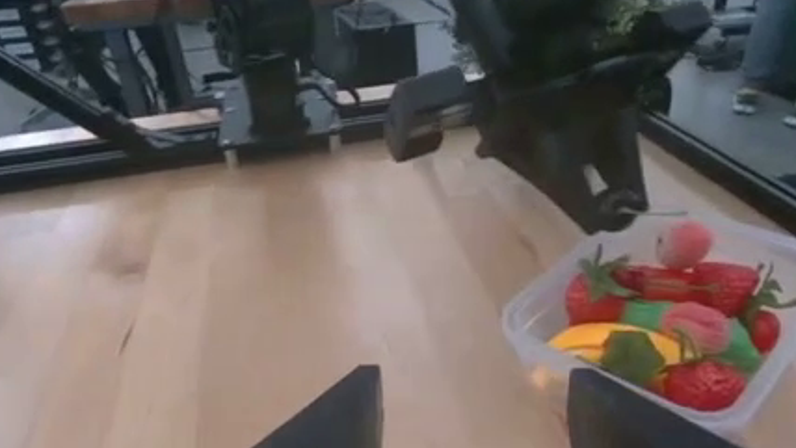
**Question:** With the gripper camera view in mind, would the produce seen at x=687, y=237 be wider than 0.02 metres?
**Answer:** Yep.

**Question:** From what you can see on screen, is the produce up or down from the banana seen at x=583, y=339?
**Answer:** Up.

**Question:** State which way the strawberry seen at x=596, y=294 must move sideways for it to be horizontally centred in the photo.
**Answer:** Left.

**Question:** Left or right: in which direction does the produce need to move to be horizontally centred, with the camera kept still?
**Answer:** Left.

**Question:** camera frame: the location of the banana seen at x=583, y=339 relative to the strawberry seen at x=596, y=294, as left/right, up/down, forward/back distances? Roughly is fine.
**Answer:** 0.01 metres to the left, 0.02 metres down, 0.02 metres back.

